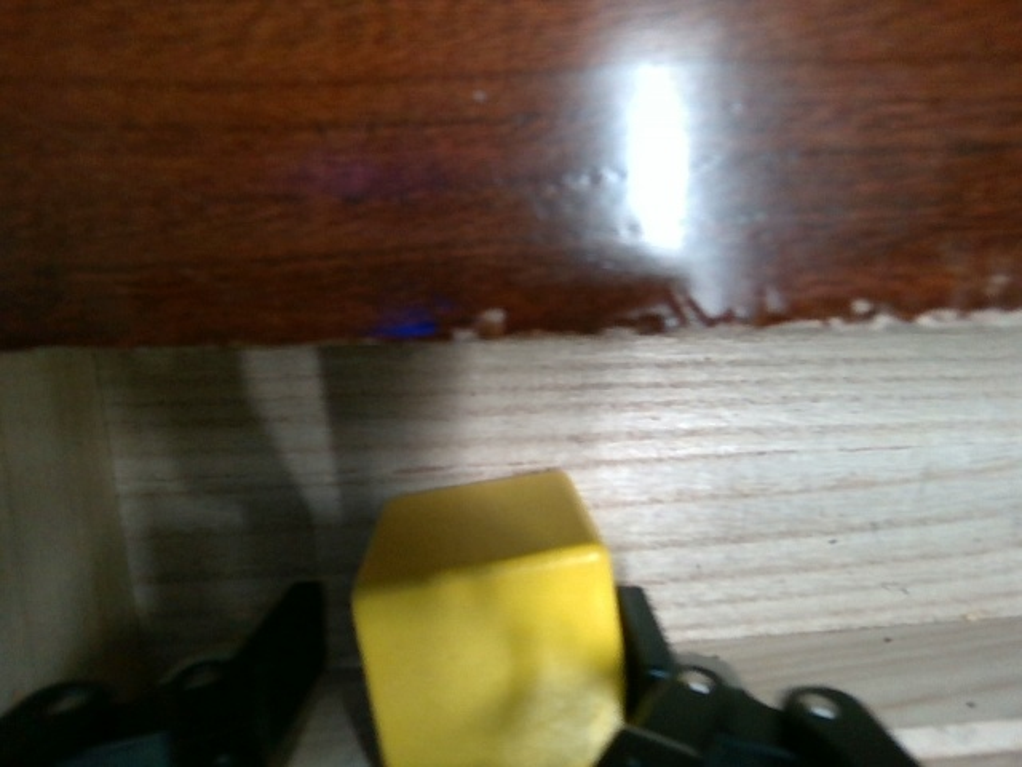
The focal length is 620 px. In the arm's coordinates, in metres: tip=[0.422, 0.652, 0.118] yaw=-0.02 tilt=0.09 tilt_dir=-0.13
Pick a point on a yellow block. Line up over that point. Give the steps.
Yellow block: pixel (489, 631)
Going straight down, the gripper lands at: (474, 611)
Error right in the image ≈ 0.003 m
Error up in the image ≈ 0.019 m, after correcting for the viewing angle (in raw pixels, the point is below the landing spot)
Image right, in the arm's axes = (cos(yaw), sin(yaw)) = (cos(-0.02), sin(-0.02)) = (1.000, -0.020)
Image up, in the arm's axes = (-sin(yaw), cos(yaw)) = (0.020, 1.000)
Move = error right * image right + error up * image up = 0.003 * (1.000, -0.020) + 0.019 * (0.020, 1.000) = (0.003, 0.019) m
Goal = tip + move = (0.422, 0.652) + (0.003, 0.019) = (0.425, 0.671) m
Length of the move = sqrt(0.003^2 + 0.019^2) = 0.019 m
Already lined up (within 0.02 m)? 0.019 < 0.02, so yes
